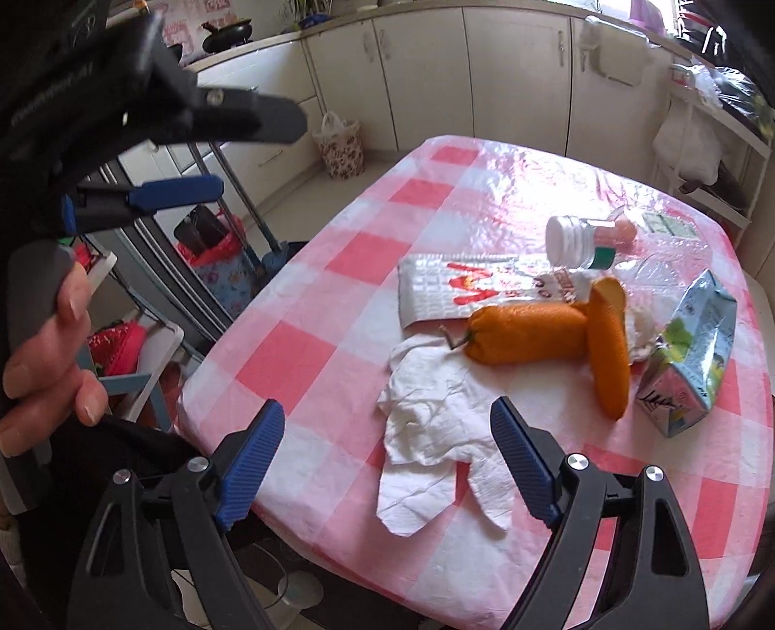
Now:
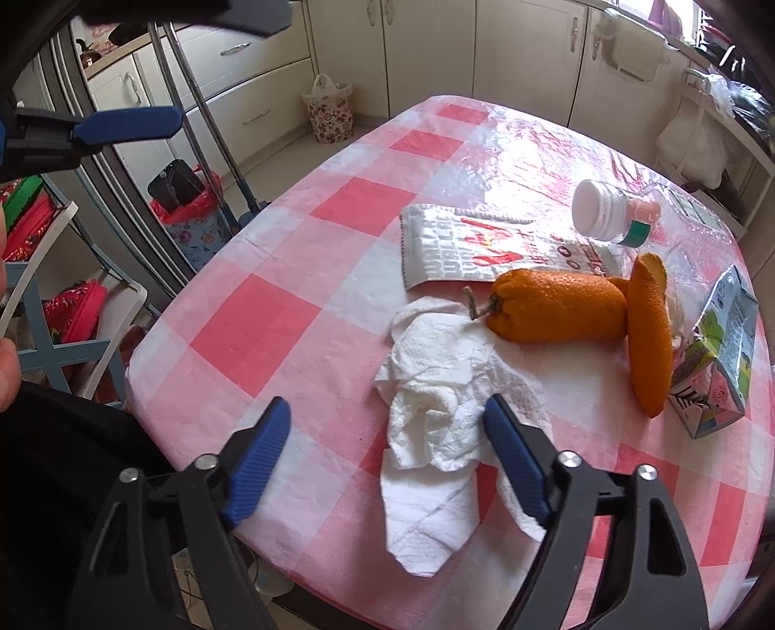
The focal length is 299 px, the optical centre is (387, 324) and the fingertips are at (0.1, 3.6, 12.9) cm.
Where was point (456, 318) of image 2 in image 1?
[439, 349]
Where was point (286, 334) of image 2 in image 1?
[310, 367]
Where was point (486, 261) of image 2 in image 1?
[465, 300]
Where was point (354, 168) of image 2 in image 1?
[359, 223]
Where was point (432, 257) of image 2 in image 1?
[420, 301]
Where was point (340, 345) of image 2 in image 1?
[351, 373]
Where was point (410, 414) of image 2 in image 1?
[400, 425]
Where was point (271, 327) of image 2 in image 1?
[299, 362]
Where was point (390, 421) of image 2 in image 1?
[386, 430]
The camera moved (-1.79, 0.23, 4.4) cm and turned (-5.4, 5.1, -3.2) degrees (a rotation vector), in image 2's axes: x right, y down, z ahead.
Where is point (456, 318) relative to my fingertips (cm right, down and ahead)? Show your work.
Same point in image 1: (439, 349)
Lens distortion: small
Without the rotation = (439, 349) rotated by (5.4, -5.1, 3.2) degrees = (411, 323)
Parallax in x = 411 - 456 = -45 px
Pixels from centre = 411 - 387 = 24 px
Depth = (focal length * move right - pixels from centre * move ahead) / parallax = (299 * (-1.79) - 24 * 4.4) / (-45) = (-535.21 - 105.6) / (-45) = -640.81 / (-45) = 14.2 cm
Right of the camera = (x - centre x) * depth / focal length = (456 - 387) * 14.2 / 299 = 3.3 cm
Down from the camera = (y - centre y) * depth / focal length = (318 - 324) * 14.2 / 299 = -0.3 cm
Offset = (right, down, depth) - fingertips = (3.3, -0.3, 14.2) - (0.1, 3.6, 12.9) = (3.2, -3.9, 1.3) cm
Is that point where the fingertips would close? no
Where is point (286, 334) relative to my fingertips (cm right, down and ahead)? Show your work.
Same point in image 1: (310, 367)
Lens distortion: small
Without the rotation = (310, 367) rotated by (5.4, -5.1, 3.2) degrees = (280, 334)
Parallax in x = 280 - 286 = -6 px, too small to triangulate
Depth ~ 14.3 cm
Right of the camera ~ -5.0 cm
Down from the camera ~ 0.5 cm
Offset = (right, down, depth) - fingertips = (-5.0, 0.5, 14.3) - (0.1, 3.6, 12.9) = (-5.1, -3.1, 1.4) cm
Is that point where the fingertips would close? no
